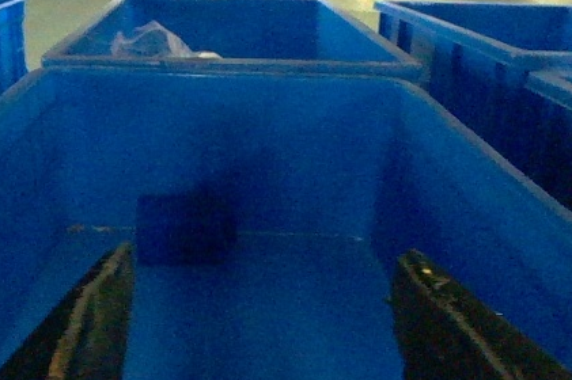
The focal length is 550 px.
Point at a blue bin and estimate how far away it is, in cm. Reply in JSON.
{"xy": [300, 35], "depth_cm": 90.7}
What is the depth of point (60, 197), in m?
0.495
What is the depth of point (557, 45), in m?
0.918
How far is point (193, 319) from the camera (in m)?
0.410
